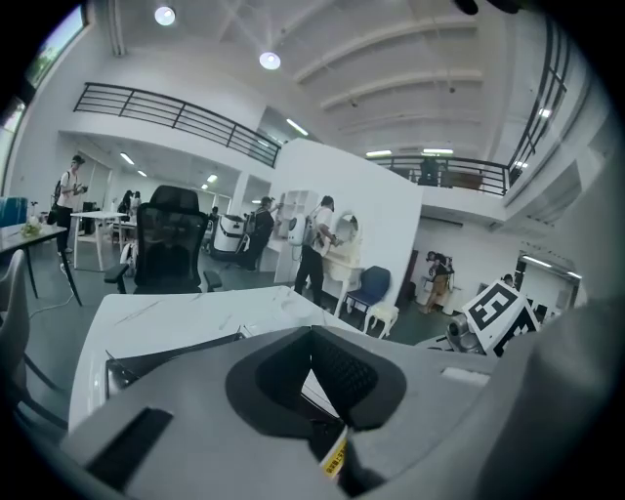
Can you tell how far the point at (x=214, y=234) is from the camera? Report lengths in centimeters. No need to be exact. 311 centimeters
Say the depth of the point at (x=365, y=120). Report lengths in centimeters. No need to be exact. 429 centimeters
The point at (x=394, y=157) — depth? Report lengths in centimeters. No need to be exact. 333 centimeters
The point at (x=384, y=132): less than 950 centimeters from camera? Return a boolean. true
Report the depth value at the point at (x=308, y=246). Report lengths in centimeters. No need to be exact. 186 centimeters
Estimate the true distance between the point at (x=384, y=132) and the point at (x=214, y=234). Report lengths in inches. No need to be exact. 271 inches
